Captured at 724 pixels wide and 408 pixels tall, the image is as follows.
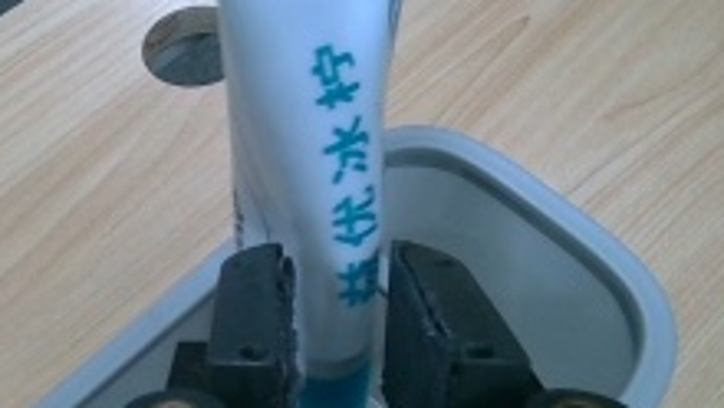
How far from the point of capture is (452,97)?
31.3 cm

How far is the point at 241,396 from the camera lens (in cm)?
7.3

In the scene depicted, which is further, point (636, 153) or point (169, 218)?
point (636, 153)

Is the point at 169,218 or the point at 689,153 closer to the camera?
the point at 169,218

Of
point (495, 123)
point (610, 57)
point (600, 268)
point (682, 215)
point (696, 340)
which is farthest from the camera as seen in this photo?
point (610, 57)

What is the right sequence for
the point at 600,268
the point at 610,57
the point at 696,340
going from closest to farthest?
1. the point at 600,268
2. the point at 696,340
3. the point at 610,57

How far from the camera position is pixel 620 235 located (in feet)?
0.921

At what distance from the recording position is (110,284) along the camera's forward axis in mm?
256

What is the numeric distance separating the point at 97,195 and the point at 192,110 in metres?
0.056

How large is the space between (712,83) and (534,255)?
0.680 ft

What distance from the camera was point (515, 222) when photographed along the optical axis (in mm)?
156

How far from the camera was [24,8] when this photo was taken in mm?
330

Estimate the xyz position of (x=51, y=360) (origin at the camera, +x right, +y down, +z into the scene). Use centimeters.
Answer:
(-11.1, 5.5, 23.9)

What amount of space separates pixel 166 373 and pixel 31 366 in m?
0.135

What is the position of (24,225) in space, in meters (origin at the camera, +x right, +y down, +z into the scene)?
(-0.133, 0.008, 0.268)

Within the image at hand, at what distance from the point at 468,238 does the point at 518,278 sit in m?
0.014

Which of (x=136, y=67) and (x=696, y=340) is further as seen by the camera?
(x=136, y=67)

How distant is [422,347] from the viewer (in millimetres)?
85

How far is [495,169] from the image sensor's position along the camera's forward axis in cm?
15.4

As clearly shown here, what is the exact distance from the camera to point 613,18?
34.2cm

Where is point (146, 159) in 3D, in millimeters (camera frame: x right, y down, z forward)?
(-89, -18, 288)

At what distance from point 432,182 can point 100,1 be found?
0.790 ft
